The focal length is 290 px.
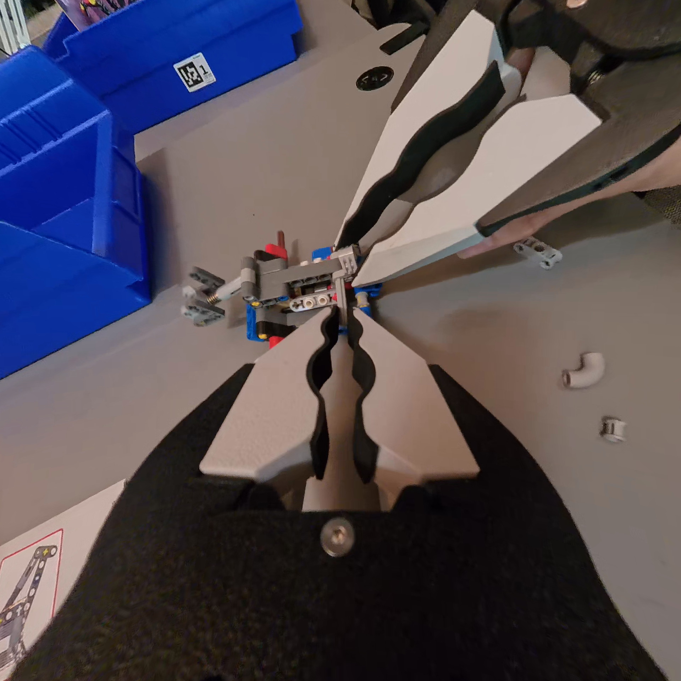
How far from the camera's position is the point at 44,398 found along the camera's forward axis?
21.8 cm

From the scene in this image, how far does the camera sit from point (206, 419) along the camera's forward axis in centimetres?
7.7

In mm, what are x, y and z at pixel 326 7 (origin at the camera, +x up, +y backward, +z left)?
(494, -423, 21)

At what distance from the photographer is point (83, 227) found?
0.295m

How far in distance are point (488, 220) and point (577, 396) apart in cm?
9.4

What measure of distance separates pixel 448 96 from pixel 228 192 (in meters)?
0.210

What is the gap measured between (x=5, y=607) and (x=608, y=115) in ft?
1.136

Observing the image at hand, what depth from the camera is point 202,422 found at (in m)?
0.076

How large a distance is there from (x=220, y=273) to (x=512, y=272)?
20.2 cm

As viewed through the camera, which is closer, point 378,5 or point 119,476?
point 119,476

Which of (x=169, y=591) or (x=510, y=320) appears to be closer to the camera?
(x=169, y=591)

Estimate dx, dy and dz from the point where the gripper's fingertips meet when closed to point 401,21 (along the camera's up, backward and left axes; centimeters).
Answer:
(86.0, -63.2, -16.7)

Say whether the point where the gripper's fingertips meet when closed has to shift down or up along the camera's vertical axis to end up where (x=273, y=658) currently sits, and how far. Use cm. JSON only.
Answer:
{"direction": "down", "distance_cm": 5.7}

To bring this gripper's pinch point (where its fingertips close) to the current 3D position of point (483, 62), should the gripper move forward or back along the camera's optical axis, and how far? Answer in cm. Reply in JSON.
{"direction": "back", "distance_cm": 5.1}

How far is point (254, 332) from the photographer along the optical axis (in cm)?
16.5

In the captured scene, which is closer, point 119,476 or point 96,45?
point 119,476

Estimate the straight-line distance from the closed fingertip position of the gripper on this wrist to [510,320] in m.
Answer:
0.091

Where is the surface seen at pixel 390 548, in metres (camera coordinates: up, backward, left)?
(-0.035, -0.049, -0.009)

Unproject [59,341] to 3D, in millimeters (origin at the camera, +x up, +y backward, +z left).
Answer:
(0, -225, 222)

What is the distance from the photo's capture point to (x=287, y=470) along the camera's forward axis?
0.066 metres

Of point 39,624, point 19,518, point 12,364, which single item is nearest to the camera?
point 39,624

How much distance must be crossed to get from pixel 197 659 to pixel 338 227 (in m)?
0.213

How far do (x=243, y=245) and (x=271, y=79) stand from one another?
1.017 ft

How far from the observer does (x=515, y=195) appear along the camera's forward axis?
9.7cm

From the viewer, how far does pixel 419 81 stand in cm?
11.6

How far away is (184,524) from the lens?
55 mm

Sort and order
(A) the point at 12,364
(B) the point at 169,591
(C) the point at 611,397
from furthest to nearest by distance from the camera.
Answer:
(A) the point at 12,364
(C) the point at 611,397
(B) the point at 169,591
